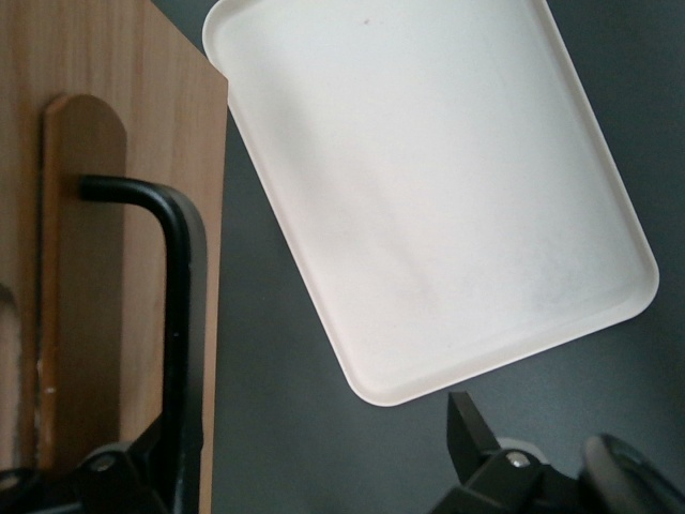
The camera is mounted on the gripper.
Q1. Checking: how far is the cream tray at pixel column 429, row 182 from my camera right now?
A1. Around 0.348 m

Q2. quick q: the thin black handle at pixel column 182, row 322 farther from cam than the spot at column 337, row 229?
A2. No

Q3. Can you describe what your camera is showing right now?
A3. I see a pale, shallow tray with rounded corners on a dark grey surface, with a wooden piece fitted with a black handle on the left and parts of my black gripper at the bottom.

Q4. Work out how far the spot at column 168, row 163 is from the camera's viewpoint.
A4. Around 0.174 m

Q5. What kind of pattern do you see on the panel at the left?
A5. A light wood grain

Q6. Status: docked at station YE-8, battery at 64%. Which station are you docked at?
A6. I'm docked at station YE-8.

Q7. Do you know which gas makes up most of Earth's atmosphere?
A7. Nitrogen makes up most of Earth's atmosphere.

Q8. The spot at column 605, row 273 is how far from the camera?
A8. Around 0.335 m

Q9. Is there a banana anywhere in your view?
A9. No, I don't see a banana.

